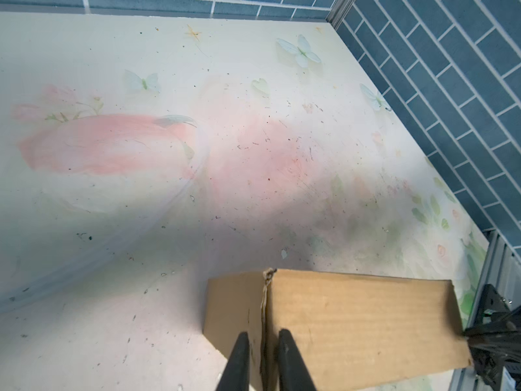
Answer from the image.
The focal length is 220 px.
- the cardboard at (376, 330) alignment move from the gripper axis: 6.5 cm to the right; 2.2 cm down
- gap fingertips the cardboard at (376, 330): 7.2 cm
